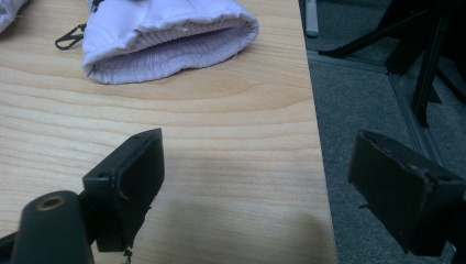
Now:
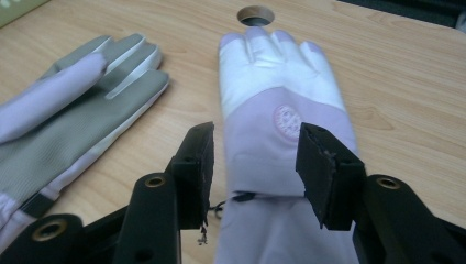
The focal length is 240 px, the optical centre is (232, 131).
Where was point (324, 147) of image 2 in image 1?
on the gripper
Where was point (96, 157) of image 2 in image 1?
out of view
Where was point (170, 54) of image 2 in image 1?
out of view
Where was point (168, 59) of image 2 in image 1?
out of view
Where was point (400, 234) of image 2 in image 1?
on the gripper
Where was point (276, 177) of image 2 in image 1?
out of view
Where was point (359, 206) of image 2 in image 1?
on the gripper
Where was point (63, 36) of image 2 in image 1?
out of view
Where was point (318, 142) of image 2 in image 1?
on the gripper
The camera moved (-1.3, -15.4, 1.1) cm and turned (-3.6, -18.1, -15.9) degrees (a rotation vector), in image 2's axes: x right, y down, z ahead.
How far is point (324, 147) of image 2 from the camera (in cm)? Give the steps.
Match in image 1: it moves with the camera, so can't triangulate
Depth ≈ 7.8 cm
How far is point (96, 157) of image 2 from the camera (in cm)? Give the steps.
Match in image 1: out of view, so can't triangulate
Depth ≈ 19.9 cm
